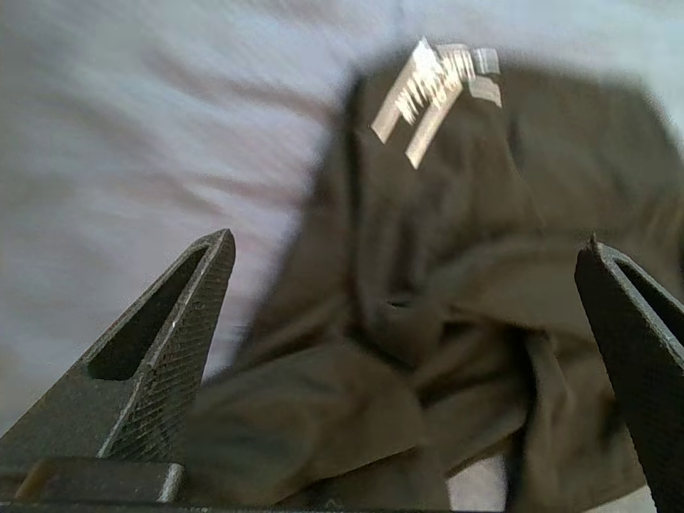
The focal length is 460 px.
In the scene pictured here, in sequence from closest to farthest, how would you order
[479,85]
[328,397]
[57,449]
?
[57,449]
[328,397]
[479,85]

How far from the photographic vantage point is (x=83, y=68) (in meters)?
0.248

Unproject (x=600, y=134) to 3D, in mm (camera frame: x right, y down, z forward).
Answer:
(223, -106, 387)

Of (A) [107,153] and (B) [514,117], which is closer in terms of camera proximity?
(A) [107,153]

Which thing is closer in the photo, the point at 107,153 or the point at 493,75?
the point at 107,153

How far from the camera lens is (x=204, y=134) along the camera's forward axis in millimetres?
258

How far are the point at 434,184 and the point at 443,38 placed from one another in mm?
128

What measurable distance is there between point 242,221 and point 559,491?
0.242 meters

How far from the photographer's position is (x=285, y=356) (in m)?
0.242

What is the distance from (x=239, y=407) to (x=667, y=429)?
184 millimetres

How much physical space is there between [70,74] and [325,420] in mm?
220

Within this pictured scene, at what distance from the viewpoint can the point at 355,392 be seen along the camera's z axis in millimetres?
243

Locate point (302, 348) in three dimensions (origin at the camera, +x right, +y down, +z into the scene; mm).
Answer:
(-21, 48, 246)

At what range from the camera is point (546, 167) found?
34.5 centimetres

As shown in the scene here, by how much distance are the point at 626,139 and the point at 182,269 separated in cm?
42.5

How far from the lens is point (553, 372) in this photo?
0.278m

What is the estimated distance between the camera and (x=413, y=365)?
259mm

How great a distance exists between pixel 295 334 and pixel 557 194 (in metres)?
0.226

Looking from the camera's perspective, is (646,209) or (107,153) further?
(646,209)

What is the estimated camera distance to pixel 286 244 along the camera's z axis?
25.9cm

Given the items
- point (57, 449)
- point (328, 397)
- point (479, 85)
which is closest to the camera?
point (57, 449)

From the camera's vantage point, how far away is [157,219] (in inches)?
9.34

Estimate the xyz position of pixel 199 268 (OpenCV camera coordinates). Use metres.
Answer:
(-0.032, 0.003, 0.107)
